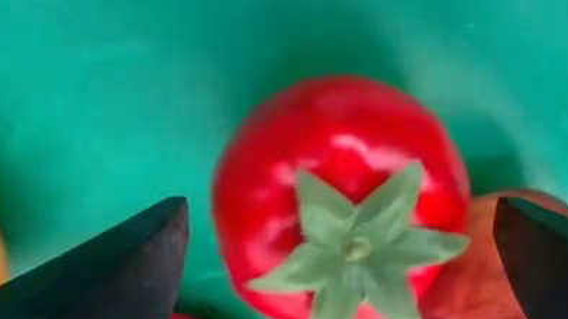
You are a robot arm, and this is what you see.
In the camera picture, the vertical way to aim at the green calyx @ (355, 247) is down.
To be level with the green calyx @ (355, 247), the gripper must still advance 1 centimeter.
